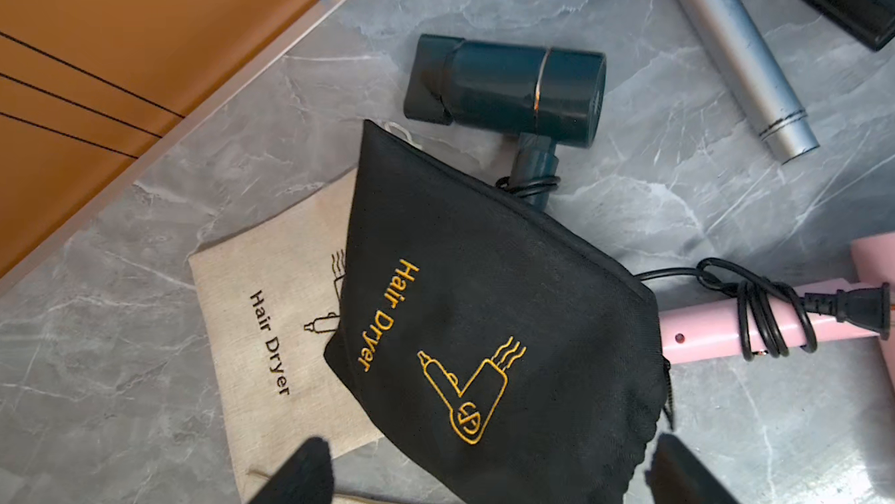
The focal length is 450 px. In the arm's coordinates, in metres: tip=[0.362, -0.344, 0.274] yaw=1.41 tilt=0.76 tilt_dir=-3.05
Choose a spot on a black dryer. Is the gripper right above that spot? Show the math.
Black dryer: pixel (511, 91)
Where the gripper would land: (565, 377)
Offset right in the image ≈ -0.031 m
Offset up in the image ≈ 0.182 m
Image right, in the arm's axes = (cos(yaw), sin(yaw)) = (cos(1.41), sin(1.41)) = (0.160, 0.987)
Image up, in the arm's axes = (-sin(yaw), cos(yaw)) = (-0.987, 0.160)
Move = offset right · image right + offset up · image up = -0.031 · (0.160, 0.987) + 0.182 · (-0.987, 0.160) = (-0.185, -0.001) m
New position = tip + move = (0.362, -0.344) + (-0.185, -0.001) = (0.177, -0.345) m
Distance to move = √((-0.185)² + (-0.001)²) = 0.185 m
Lined up (within 0.02 m)? 0.185 ≥ 0.02, so no
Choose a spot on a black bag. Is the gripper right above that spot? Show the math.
Black bag: pixel (491, 341)
Where the gripper would land: (565, 377)
Offset right in the image ≈ -0.046 m
Offset up in the image ≈ 0.020 m
Image right, in the arm's axes = (cos(yaw), sin(yaw)) = (cos(1.41), sin(1.41)) = (0.160, 0.987)
Image up, in the arm's axes = (-sin(yaw), cos(yaw)) = (-0.987, 0.160)
Move = offset right · image right + offset up · image up = -0.046 · (0.160, 0.987) + 0.020 · (-0.987, 0.160) = (-0.027, -0.042) m
New position = tip + move = (0.362, -0.344) + (-0.027, -0.042) = (0.335, -0.386) m
Distance to move = √((-0.027)² + (-0.042)²) = 0.050 m
Lined up (within 0.02 m)? 0.050 ≥ 0.02, so no
